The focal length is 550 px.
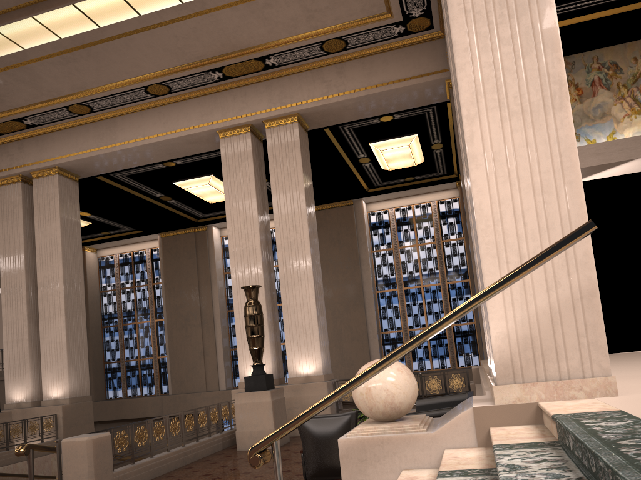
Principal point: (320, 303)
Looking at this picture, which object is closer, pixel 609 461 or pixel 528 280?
pixel 609 461

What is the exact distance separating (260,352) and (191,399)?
959 centimetres

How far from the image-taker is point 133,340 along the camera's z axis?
2017 centimetres

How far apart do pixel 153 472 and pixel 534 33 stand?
265 inches

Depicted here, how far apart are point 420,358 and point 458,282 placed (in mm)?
2656

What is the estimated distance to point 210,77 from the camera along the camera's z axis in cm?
1108

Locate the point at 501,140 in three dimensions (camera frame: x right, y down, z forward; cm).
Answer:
(124, -111, 376)

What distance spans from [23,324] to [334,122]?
8329 millimetres

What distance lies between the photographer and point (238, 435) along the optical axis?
926 centimetres

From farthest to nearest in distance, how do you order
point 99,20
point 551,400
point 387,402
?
point 99,20 > point 387,402 > point 551,400

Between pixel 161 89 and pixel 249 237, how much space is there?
3582 mm

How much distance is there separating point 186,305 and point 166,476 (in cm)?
1190

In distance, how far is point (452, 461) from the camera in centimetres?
327

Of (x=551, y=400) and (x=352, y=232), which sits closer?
(x=551, y=400)

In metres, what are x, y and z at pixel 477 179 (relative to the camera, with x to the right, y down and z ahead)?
(1.08, -0.85, 3.79)

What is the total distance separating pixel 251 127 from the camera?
1144 cm

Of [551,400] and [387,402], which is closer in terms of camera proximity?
[551,400]

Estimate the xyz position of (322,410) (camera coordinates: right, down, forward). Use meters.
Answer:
(0.01, 0.65, 3.37)

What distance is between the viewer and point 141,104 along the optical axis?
11880 mm

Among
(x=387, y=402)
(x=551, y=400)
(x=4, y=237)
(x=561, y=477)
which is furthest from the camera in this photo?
(x=4, y=237)

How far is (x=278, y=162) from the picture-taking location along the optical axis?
36.7 feet

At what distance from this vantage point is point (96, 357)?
65.8 ft

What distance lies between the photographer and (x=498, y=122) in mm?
3778
